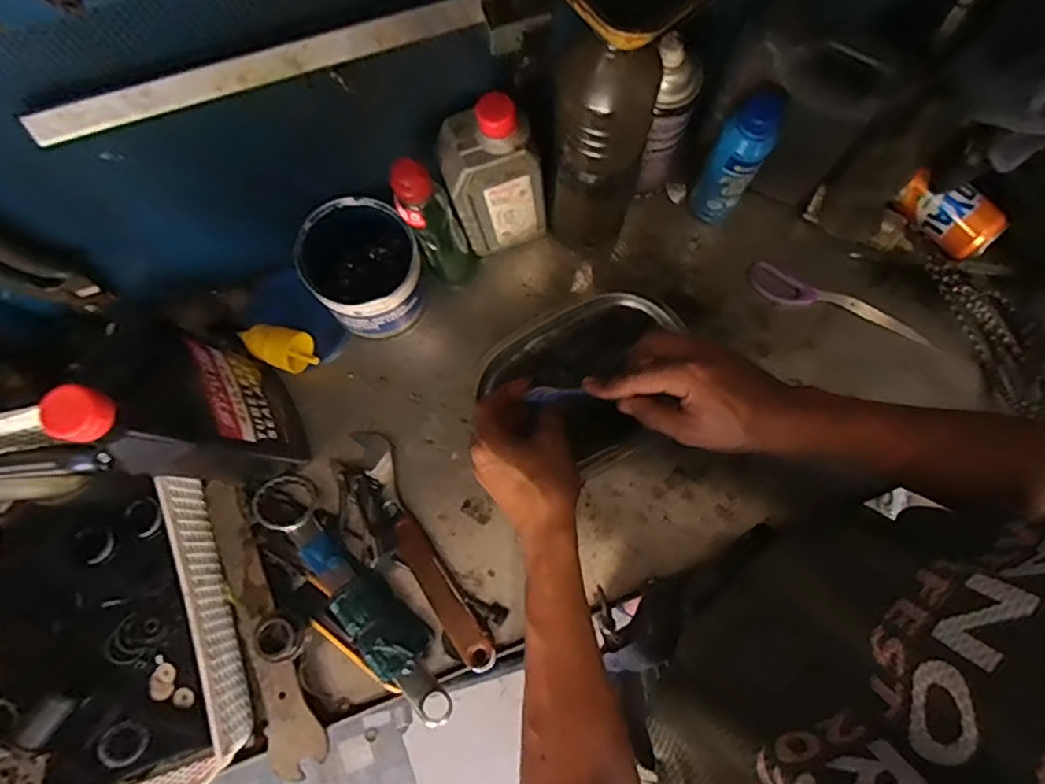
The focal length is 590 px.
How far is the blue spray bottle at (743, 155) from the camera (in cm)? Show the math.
Edge pixels: (780, 89), (697, 219)
Actual size across the line of sight ~ 14.6 cm
Apparent size = sqrt((780 - 697)**2 + (219 - 89)**2) = 154 px
Depth = focal length * actual size / apparent size = 590 * 14.6 / 154 = 55.9 cm
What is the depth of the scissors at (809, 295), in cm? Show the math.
Edge pixels: (748, 272), (934, 347)
Actual size across the line of sight ~ 20.6 cm
Apparent size = sqrt((934 - 748)**2 + (347 - 272)**2) = 201 px
Depth = focal length * actual size / apparent size = 590 * 20.6 / 201 = 60.5 cm
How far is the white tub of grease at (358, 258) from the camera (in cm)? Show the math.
Edge pixels: (359, 196), (360, 337)
Actual size across the line of sight ~ 13.5 cm
Apparent size = sqrt((360 - 359)**2 + (337 - 196)**2) = 141 px
Depth = focal length * actual size / apparent size = 590 * 13.5 / 141 = 56.5 cm
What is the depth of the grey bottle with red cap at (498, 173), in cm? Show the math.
Edge pixels: (483, 94), (531, 241)
Actual size across the line of sight ~ 13.7 cm
Apparent size = sqrt((531 - 483)**2 + (241 - 94)**2) = 155 px
Depth = focal length * actual size / apparent size = 590 * 13.7 / 155 = 52.1 cm
